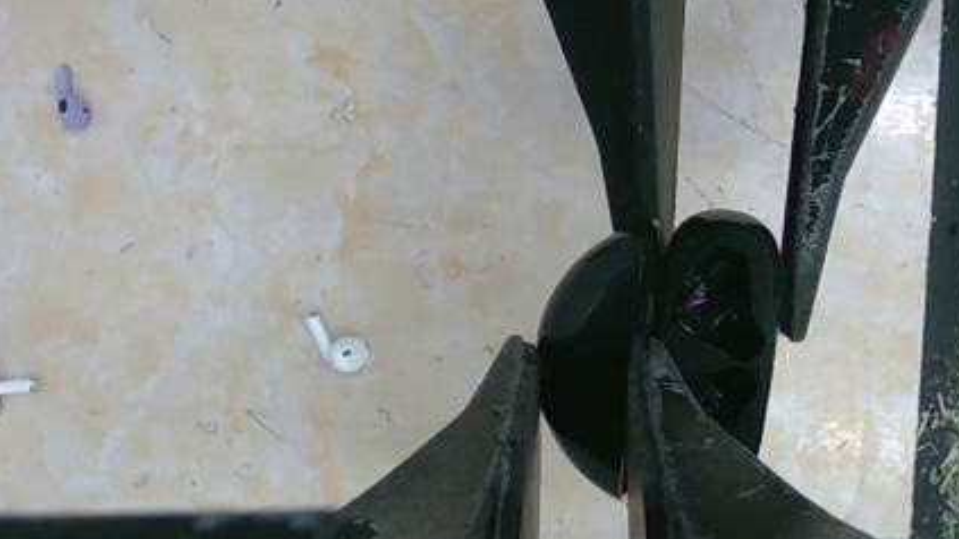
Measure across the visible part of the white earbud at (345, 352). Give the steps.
True span ≈ 2.8 cm
Edges: (312, 335), (366, 363)
Span in the image = √((366 − 312)² + (363 − 335)²) = 61 px
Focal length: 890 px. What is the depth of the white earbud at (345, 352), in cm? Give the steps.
Distance = focal length × true span / span in the image = 890 × 2.8 / 61 = 40.9 cm
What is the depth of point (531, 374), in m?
0.128
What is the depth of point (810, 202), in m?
0.142
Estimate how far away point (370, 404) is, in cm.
39.1
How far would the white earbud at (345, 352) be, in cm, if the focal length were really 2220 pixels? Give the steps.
Distance = focal length × true span / span in the image = 2220 × 2.8 / 61 = 101.9 cm
